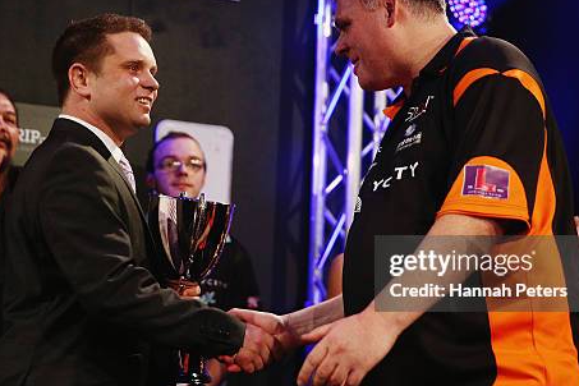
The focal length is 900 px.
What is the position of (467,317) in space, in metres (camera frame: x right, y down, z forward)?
(0.36, 0.25, 1.81)

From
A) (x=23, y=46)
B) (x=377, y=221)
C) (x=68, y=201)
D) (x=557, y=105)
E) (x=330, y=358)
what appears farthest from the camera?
(x=557, y=105)

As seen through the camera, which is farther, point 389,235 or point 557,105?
point 557,105

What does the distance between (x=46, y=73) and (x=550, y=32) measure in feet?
10.4

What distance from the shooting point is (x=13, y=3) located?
193 inches

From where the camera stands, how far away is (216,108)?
5360mm

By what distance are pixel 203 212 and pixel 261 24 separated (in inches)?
118

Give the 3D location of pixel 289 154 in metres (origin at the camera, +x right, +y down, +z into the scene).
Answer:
(0.00, -0.24, 5.52)

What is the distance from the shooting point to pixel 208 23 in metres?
5.38

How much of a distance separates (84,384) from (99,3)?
3.11 metres

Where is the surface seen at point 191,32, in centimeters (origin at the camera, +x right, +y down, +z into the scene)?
(-58, -95, 533)

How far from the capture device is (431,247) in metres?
1.73

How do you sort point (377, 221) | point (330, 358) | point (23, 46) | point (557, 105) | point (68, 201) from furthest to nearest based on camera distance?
point (557, 105) → point (23, 46) → point (68, 201) → point (377, 221) → point (330, 358)

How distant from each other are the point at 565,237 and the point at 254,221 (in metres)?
3.59

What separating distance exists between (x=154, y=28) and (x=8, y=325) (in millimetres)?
2929

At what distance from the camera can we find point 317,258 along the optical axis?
517cm

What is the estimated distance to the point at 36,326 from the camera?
8.17 feet

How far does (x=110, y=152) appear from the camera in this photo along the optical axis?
2725 mm

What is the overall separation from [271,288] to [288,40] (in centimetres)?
153

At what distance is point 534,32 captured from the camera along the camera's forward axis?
5865 mm

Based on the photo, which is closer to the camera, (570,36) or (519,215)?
(519,215)

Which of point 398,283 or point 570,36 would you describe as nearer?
point 398,283

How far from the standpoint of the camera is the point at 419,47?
2203 millimetres
